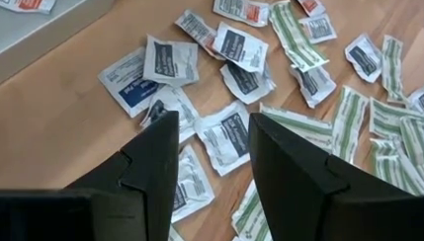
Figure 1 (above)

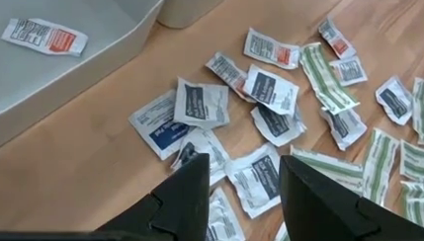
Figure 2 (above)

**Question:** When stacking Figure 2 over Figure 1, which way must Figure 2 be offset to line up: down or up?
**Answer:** up

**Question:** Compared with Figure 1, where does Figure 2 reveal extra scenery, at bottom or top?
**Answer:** top

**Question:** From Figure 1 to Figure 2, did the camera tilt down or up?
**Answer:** up

